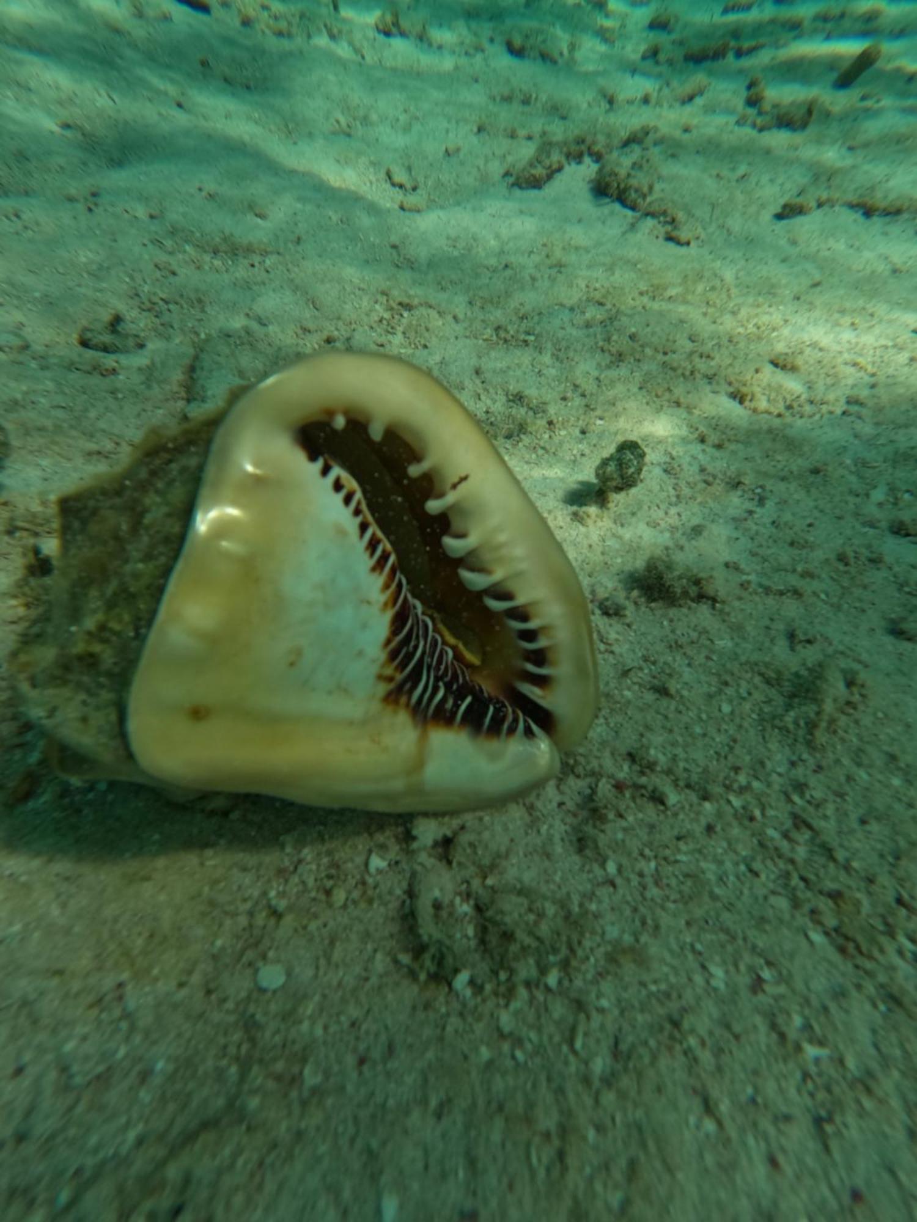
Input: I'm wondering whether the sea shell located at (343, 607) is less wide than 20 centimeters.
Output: Yes
